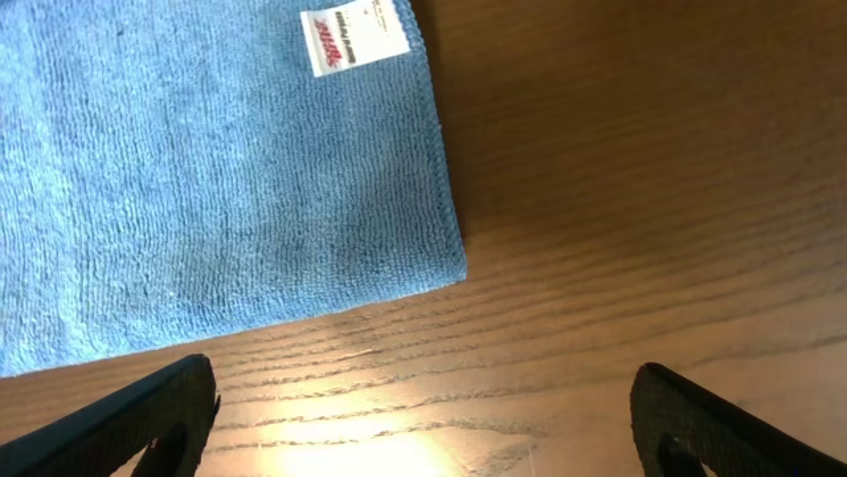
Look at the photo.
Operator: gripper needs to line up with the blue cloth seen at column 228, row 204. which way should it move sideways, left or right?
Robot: left
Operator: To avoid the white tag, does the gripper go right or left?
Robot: right
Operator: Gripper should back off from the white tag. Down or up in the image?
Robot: down
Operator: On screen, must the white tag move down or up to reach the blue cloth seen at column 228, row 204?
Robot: down
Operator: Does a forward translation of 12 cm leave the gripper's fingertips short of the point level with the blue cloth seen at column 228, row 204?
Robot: no
